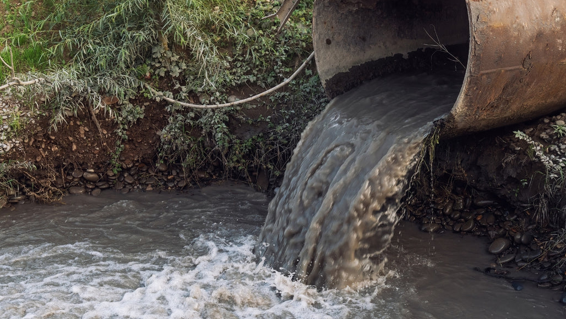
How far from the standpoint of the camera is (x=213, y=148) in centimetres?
620

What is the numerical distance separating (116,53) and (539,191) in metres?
4.28

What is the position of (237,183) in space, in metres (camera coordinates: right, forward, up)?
(-0.48, 6.26, -0.25)

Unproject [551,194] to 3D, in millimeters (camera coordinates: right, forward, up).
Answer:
(2090, 4458, -270)

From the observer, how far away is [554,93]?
4387mm

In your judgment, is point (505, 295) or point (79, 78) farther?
point (79, 78)

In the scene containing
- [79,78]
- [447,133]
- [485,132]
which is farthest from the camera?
[79,78]

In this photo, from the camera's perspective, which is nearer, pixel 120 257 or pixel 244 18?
pixel 120 257

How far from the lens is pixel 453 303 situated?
4.14 metres

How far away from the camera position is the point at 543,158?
176 inches

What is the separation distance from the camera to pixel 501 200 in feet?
16.3

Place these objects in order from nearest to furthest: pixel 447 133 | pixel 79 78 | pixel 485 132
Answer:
1. pixel 447 133
2. pixel 485 132
3. pixel 79 78

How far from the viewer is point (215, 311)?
13.6 ft

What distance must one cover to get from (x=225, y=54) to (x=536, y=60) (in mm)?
3393

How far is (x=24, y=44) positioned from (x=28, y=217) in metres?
1.96

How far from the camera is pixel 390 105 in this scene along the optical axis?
15.8 ft

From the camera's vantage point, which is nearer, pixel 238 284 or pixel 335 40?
pixel 238 284

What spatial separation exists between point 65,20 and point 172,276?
3361 mm

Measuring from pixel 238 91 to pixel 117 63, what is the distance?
1266 mm

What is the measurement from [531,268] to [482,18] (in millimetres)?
2017

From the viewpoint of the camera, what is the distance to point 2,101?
6.00 m

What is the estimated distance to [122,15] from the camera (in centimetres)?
603

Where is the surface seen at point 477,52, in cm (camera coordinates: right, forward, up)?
(125, 366, 68)
